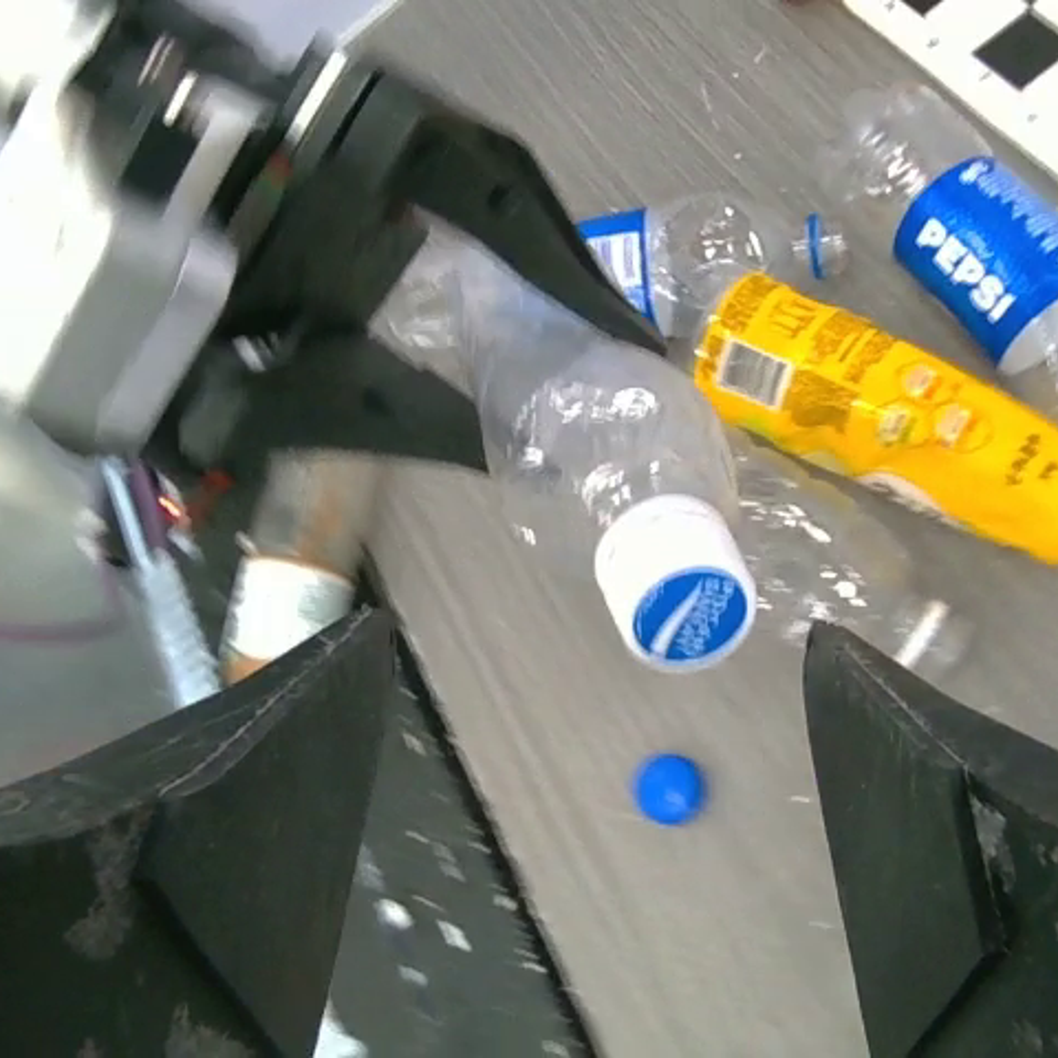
> If the cap seen at (673, 578) should be pushed toward the bottle seen at (1056, 307), do the fingers go on its left or right side in the camera image?
Left.
> If this photo were turned upside down, would the cap seen at (673, 578) show up to the left or right of the bottle seen at (1056, 307)?
Right.
> Should the robot plan a wider path for the bottle seen at (1056, 307) than for the cap seen at (673, 578)?
Yes.
> Would a negative result for the width of the bottle seen at (1056, 307) minus the width of the cap seen at (673, 578) indicate a calculation mistake?
Yes.
> Suppose a lens blur is added that grows stronger with distance from the camera. Which of the cap seen at (673, 578) or the bottle seen at (1056, 307) would be more blurred?
The bottle.
